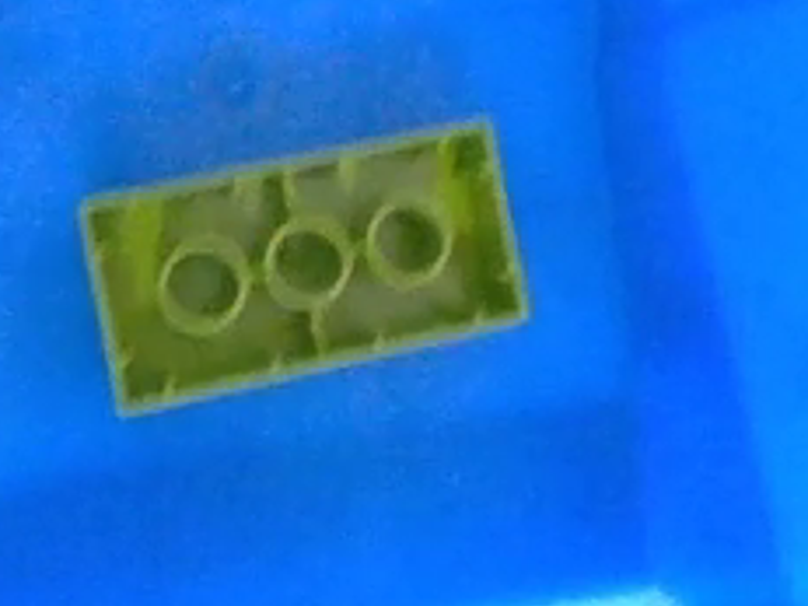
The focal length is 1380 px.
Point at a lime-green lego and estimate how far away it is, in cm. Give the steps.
Position in the image: (313, 260)
Edges: (100, 308), (508, 227)
Apparent span = √((508 - 100)² + (308 - 227)²) = 416 px
Physical span ≈ 6.4 cm
Depth = focal length · physical span / apparent span = 1380 · 6.4 / 416 = 21.2 cm
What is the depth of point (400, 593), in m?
0.23
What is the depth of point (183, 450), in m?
0.22
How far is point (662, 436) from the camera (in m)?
0.23
